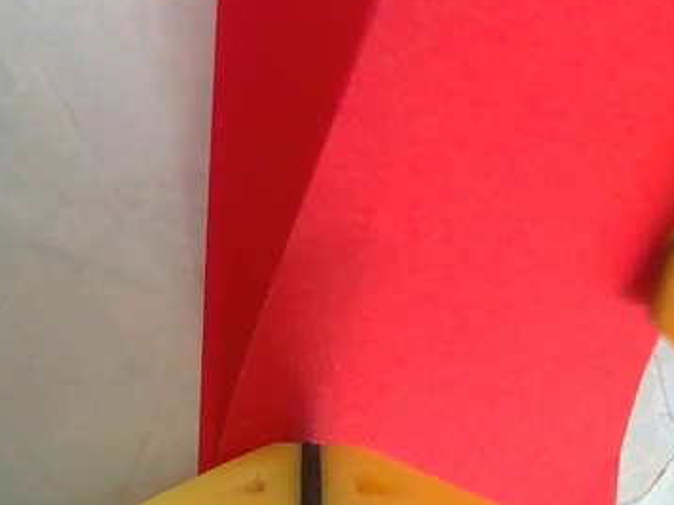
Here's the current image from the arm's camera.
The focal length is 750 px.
I'm wondering how far pixel (616, 283) is from the paper at (471, 147). Measure in millimetres. Answer in JSON.
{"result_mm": 49}
Estimate the distance that separates pixel (449, 291) and pixel (357, 164). Measure in millimetres. Answer in JSON.
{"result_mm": 26}
What's the distance to the paper at (471, 147) from the camera position? Measure in millimetres. Answer in JSON.
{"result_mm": 99}
In this picture, how far from the camera is pixel (418, 86)? Measure in millimetres. Answer in JSON.
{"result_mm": 91}
How far is pixel (449, 291) from me, looking through this camera? Measure in millimetres. Answer in JSON.
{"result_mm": 105}
Does pixel (519, 118) lie farther from the camera than pixel (616, 283)? Answer in JSON.
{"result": false}
Compute the depth of pixel (412, 48) in camera coordinates. Measure in millimetres. Answer in JSON.
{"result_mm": 89}
How far is it from pixel (519, 118) over to pixel (494, 44)? Measure in millimetres. Answer in JSON.
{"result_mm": 12}
